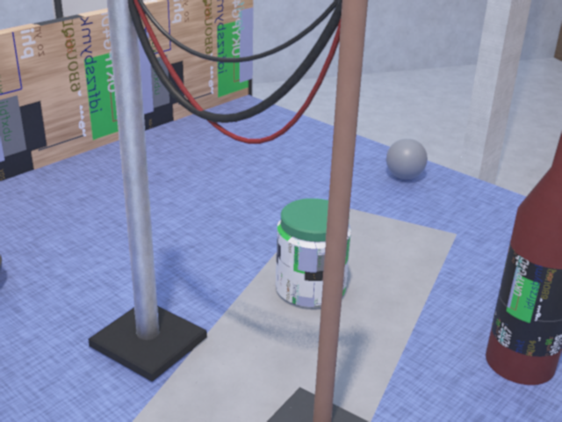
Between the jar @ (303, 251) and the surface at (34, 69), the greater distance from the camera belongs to the surface at (34, 69).
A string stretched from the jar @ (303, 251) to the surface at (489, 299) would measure 0.25 metres.
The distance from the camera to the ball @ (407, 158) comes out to 1.14 metres.
